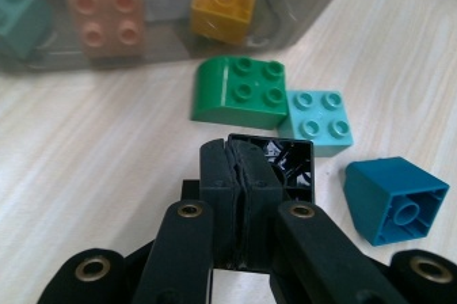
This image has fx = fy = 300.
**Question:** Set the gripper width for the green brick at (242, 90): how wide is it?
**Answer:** 2.0 inches.

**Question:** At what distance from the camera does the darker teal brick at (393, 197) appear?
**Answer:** 5.4 inches.

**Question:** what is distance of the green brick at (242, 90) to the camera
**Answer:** 6.0 inches.

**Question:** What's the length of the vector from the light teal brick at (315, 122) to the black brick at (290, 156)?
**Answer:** 1.4 inches.

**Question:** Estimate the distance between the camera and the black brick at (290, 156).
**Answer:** 4.8 inches.

